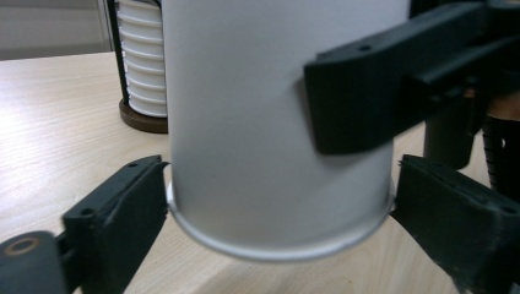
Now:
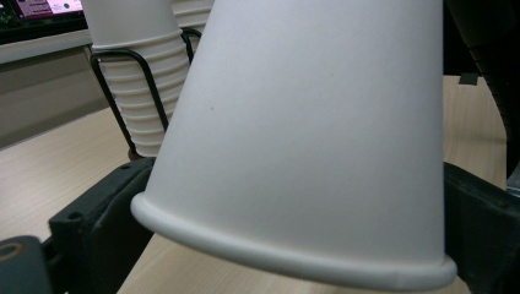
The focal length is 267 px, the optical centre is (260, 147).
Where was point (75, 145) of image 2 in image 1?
[63, 79]
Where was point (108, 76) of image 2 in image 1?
[121, 14]
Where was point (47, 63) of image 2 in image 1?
out of view
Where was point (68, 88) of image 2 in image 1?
[67, 22]
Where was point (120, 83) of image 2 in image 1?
[133, 26]
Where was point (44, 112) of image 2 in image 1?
[35, 39]
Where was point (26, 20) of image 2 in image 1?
out of view
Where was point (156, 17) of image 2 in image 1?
out of view
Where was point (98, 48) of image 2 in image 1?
out of view
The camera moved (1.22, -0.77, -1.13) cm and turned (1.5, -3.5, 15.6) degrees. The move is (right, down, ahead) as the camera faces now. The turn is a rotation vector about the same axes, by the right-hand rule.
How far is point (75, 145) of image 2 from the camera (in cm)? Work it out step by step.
Match in image 1: (63, 79)
Lens distortion: small
With the camera's turn undone = (63, 79) rotated by (-1.5, 3.5, -15.6) degrees = (78, 140)
Shift in y = 140 - 145 = -5 px, too small to triangulate
Depth ~ 39.7 cm
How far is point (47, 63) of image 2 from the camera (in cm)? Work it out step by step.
Match in image 1: out of view, so can't triangulate
Depth ~ 133.8 cm
